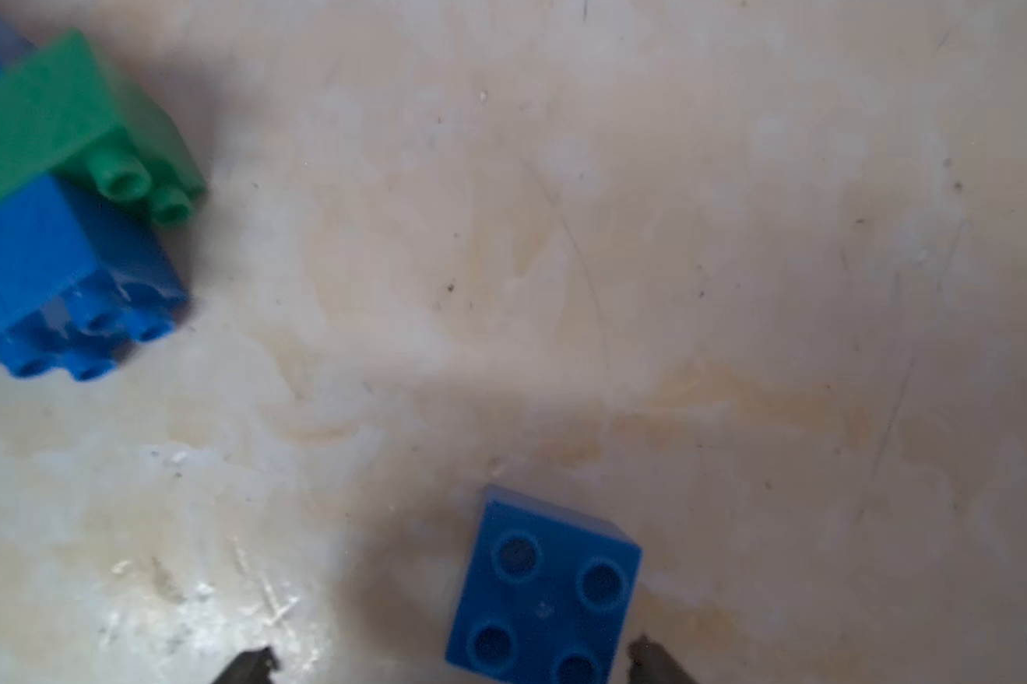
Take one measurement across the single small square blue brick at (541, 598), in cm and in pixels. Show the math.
Real size ≈ 3.1 cm
Opposite edges: (465, 578), (625, 621)
Apparent size = √((625 - 465)² + (621 - 578)²) = 166 px
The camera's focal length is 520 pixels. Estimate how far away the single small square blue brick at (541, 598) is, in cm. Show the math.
Distance from the camera = focal length · real size / apparent size = 520 · 3.1 / 166 = 9.7 cm
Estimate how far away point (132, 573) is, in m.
0.127
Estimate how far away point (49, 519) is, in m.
0.128
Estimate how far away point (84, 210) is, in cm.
10.6
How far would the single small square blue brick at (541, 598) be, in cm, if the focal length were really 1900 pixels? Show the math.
Distance from the camera = focal length · real size / apparent size = 1900 · 3.1 / 166 = 35.5 cm
